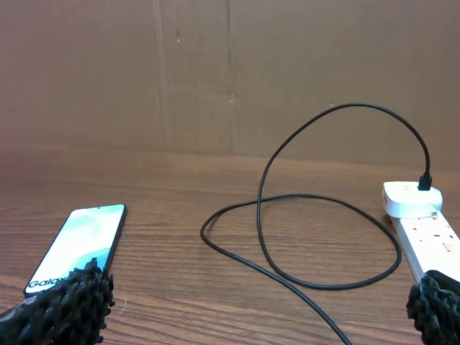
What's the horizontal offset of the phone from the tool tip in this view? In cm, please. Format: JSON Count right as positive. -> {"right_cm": -23}
